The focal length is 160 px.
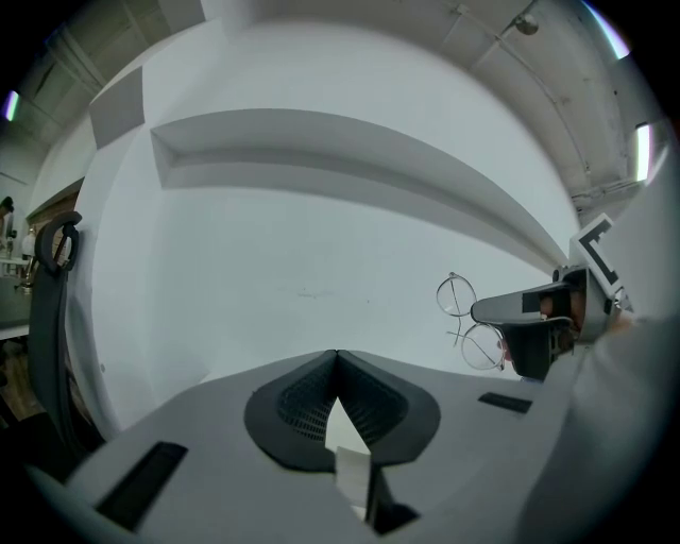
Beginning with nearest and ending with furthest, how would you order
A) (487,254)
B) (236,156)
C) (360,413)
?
1. (360,413)
2. (236,156)
3. (487,254)

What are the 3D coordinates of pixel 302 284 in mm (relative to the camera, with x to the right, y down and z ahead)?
(-88, 29, 384)

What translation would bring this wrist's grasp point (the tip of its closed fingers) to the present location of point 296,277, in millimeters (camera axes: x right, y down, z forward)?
(-108, -40, 272)

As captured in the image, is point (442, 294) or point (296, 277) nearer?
point (296, 277)

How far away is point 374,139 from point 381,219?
0.667ft

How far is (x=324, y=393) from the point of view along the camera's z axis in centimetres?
8.7

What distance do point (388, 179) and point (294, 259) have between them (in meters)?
0.350

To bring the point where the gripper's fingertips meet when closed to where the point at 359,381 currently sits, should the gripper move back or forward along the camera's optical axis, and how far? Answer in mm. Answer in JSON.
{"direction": "back", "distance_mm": 31}

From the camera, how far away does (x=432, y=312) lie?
0.438 metres

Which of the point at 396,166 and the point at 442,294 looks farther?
the point at 442,294

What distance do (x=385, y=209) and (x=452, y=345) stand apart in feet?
1.636

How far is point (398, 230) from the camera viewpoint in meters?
0.421

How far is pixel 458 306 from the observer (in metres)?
0.453

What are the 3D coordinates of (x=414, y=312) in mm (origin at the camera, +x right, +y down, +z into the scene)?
(220, 117, 428)

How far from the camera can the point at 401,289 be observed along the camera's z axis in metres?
0.422

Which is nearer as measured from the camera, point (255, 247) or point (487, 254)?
point (255, 247)

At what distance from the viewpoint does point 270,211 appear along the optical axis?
1.221ft

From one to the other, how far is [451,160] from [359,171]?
25.3 cm

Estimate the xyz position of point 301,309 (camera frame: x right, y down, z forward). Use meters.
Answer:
(-0.091, 0.093, 0.384)

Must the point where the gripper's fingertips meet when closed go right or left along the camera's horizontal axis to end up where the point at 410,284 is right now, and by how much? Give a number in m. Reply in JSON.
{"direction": "right", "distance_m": 0.195}

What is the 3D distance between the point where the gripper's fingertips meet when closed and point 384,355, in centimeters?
37.6

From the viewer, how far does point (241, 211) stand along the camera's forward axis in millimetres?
361

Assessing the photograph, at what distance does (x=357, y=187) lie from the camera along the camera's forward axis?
0.404m

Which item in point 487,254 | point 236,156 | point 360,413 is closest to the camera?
point 360,413

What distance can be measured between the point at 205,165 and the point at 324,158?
35.9 centimetres

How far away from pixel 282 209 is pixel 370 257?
25.6cm

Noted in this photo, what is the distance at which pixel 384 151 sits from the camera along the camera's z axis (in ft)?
1.142
